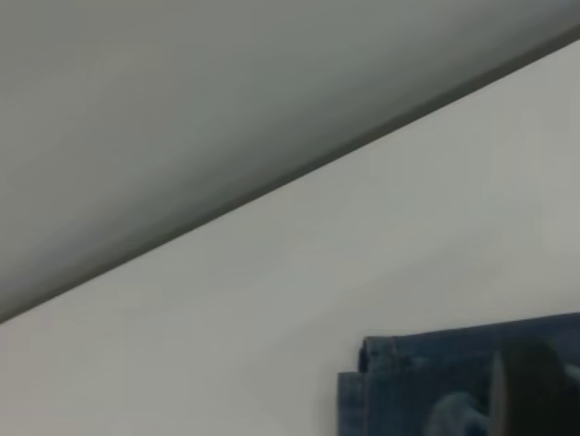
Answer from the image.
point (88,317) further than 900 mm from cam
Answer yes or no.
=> No.
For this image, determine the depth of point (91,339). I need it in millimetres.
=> 447 mm.
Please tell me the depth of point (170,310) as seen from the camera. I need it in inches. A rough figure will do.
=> 17 in.
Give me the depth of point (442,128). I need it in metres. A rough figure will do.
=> 0.46 m.
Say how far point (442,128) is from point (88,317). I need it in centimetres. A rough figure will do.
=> 22 cm.
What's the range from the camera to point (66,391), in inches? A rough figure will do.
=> 17 in.
